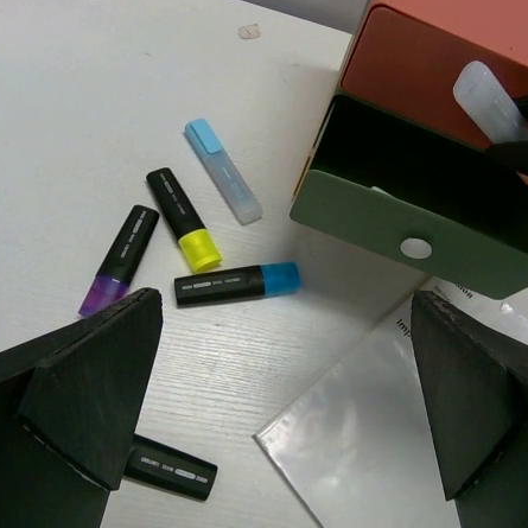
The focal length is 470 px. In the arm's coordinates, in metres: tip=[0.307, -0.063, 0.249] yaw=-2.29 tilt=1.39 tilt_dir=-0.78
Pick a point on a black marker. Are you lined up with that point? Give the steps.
Black marker: at (167, 469)
Where the gripper would land, going straight down: (209, 414)
Gap right in the picture: about -0.026 m
Gap up in the picture: about -0.039 m
Picture right, in the arm's axes = (cos(yaw), sin(yaw)) = (cos(-2.29), sin(-2.29)) = (-0.659, -0.752)
Picture up, in the arm's axes = (-sin(yaw), cos(yaw)) = (0.752, -0.659)
Move = gap right * picture right + gap up * picture up = -0.026 * (-0.659, -0.752) + (-0.039) * (0.752, -0.659) = (-0.012, 0.045) m
Goal = tip + move = (0.307, -0.063) + (-0.012, 0.045) = (0.295, -0.018) m
Length of the move = sqrt((-0.012)^2 + 0.045^2) = 0.047 m
Lined up (within 0.02 m)? 0.047 >= 0.02, so no
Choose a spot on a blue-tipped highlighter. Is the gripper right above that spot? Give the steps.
Blue-tipped highlighter: at (236, 282)
Where the gripper would land, going straight down: (209, 414)
Gap right in the picture: about 0.011 m
Gap up in the picture: about 0.103 m
Picture right, in the arm's axes = (cos(yaw), sin(yaw)) = (cos(-2.29), sin(-2.29)) = (-0.659, -0.752)
Picture up, in the arm's axes = (-sin(yaw), cos(yaw)) = (0.752, -0.659)
Move = gap right * picture right + gap up * picture up = 0.011 * (-0.659, -0.752) + 0.103 * (0.752, -0.659) = (0.070, -0.076) m
Goal = tip + move = (0.307, -0.063) + (0.070, -0.076) = (0.377, -0.139) m
Length of the move = sqrt(0.070^2 + (-0.076)^2) = 0.103 m
Lined up (within 0.02 m)? 0.103 >= 0.02, so no
